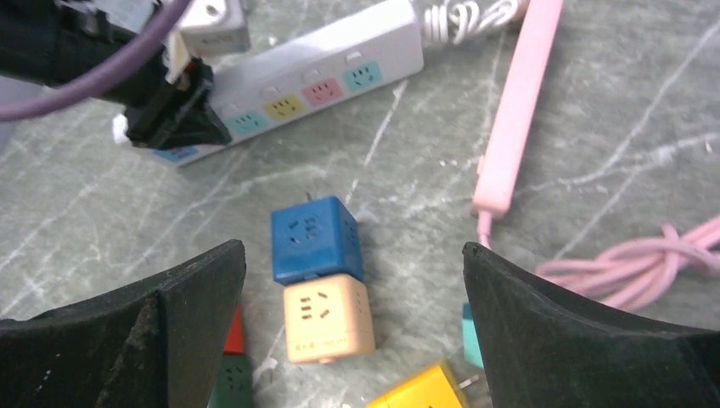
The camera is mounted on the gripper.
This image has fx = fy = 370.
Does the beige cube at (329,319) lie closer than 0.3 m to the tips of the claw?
Yep.
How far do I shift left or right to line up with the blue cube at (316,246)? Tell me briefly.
From here, 0.033 m to the left.
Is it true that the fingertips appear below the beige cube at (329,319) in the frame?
Nope.
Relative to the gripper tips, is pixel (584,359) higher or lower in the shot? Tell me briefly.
In the shot, pixel (584,359) appears lower than the gripper tips.
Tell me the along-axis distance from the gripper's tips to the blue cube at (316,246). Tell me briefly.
Still 0.074 m.
